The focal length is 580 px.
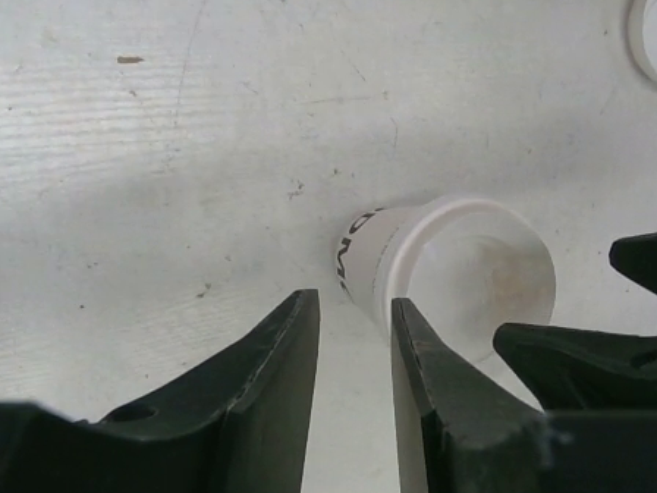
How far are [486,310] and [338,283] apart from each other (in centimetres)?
12.3

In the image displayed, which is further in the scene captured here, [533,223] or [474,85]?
[533,223]

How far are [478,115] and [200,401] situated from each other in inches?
13.22

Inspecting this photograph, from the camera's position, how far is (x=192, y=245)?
0.33 metres

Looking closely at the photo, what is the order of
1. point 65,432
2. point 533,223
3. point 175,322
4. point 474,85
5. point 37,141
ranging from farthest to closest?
1. point 533,223
2. point 474,85
3. point 175,322
4. point 37,141
5. point 65,432

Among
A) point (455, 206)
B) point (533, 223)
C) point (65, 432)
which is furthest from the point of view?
point (533, 223)

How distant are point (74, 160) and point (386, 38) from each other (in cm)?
19.1

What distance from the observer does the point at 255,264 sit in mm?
343

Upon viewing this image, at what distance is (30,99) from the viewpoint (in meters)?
0.29

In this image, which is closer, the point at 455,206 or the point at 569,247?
the point at 455,206

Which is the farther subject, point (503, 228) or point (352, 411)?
point (352, 411)

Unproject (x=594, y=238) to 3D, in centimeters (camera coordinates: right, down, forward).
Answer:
(20.2, -0.6, 42.2)

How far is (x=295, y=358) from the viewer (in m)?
0.11

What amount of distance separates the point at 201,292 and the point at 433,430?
28.0cm

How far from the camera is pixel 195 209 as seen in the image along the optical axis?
328mm

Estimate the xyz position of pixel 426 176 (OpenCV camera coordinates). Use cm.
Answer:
(6.4, -4.5, 37.1)

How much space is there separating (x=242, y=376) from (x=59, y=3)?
0.27 m

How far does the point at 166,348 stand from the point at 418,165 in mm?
188

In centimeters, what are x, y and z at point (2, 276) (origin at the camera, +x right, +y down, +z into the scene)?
(-16.4, 1.5, 30.3)

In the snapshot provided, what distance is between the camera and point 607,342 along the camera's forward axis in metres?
0.17

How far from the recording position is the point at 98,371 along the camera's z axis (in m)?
0.32

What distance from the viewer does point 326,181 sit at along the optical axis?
1.148 ft

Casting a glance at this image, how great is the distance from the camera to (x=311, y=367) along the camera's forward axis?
13.7cm
